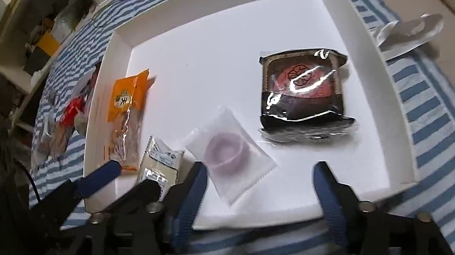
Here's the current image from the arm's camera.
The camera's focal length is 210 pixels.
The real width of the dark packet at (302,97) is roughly 6.4 cm.
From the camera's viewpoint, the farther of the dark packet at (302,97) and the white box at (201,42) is the white box.
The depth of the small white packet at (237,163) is 18.1 cm.
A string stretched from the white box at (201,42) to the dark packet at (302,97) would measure 16.0 cm.
